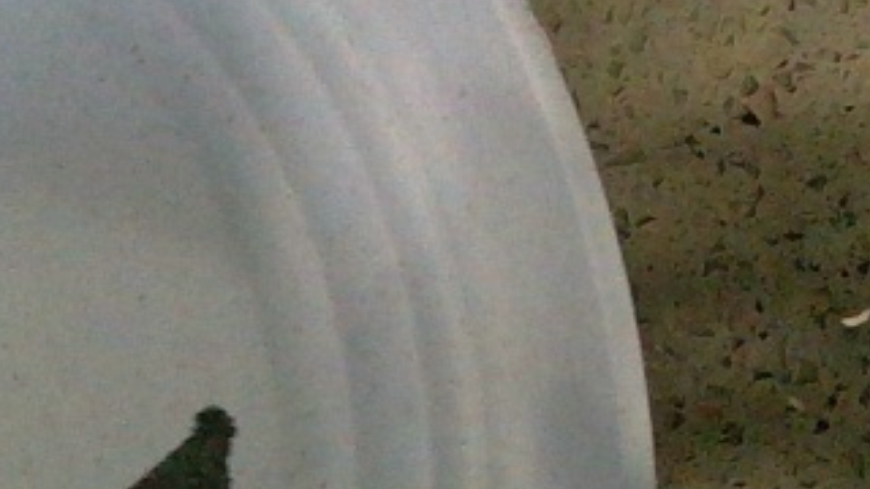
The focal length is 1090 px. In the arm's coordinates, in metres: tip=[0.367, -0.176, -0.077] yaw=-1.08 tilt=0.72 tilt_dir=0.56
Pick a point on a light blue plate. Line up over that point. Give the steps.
Light blue plate: at (17, 99)
Where the gripper would land: (564, 462)
Error right in the image ~ -0.060 m
Error up in the image ~ 0.038 m
Image right, in the arm's axes = (cos(yaw), sin(yaw)) = (cos(-1.08), sin(-1.08)) = (0.471, -0.882)
Image up, in the arm's axes = (-sin(yaw), cos(yaw)) = (0.882, 0.471)
Move = error right * image right + error up * image up = -0.060 * (0.471, -0.882) + 0.038 * (0.882, 0.471) = (0.005, 0.071) m
Target = tip + move = (0.367, -0.176) + (0.005, 0.071) = (0.372, -0.105) m
Length of the move = sqrt(0.005**2 + 0.071**2) = 0.071 m
Lined up to begin with (within 0.02 m)? 0.071 >= 0.02, so no
